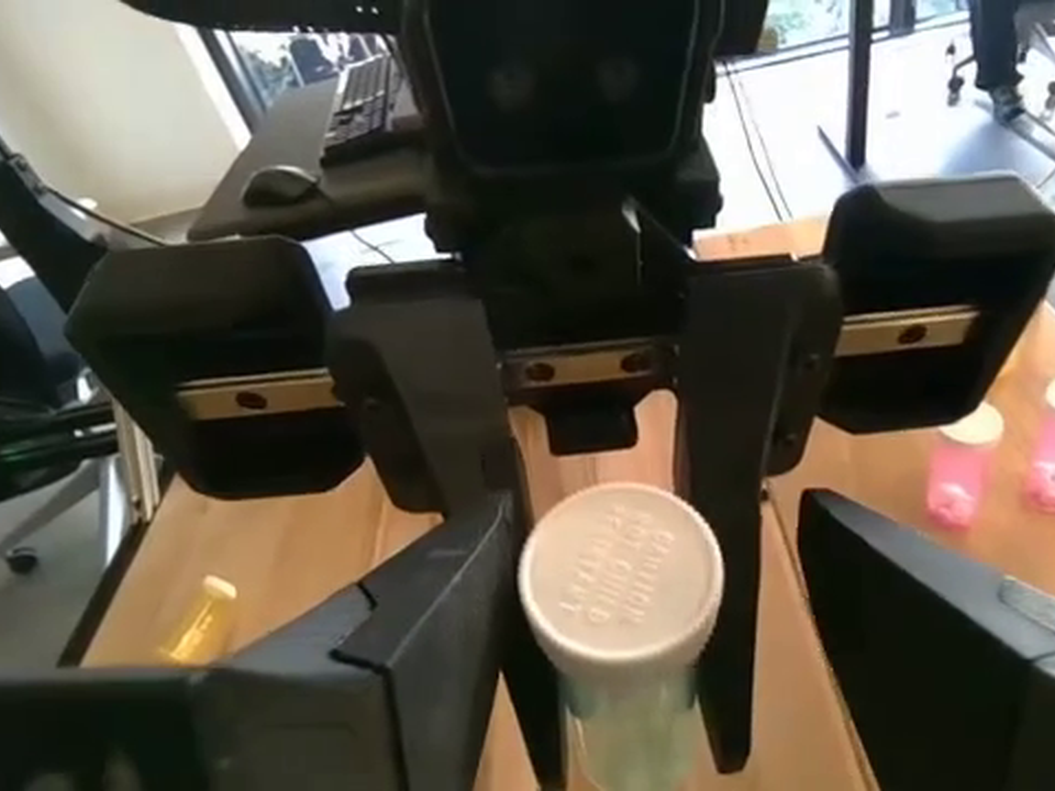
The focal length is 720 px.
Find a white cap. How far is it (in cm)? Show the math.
Pixel: (620, 576)
Edge pixels: (519, 582), (722, 582)
Span in the image = 722 − 519 = 203 px
Physical span ≈ 2.5 cm
Depth = focal length × physical span ÷ span in the image = 720 × 2.5 ÷ 203 = 8.9 cm
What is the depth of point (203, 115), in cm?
316.6
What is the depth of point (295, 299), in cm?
13.4
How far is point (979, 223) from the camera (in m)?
0.136
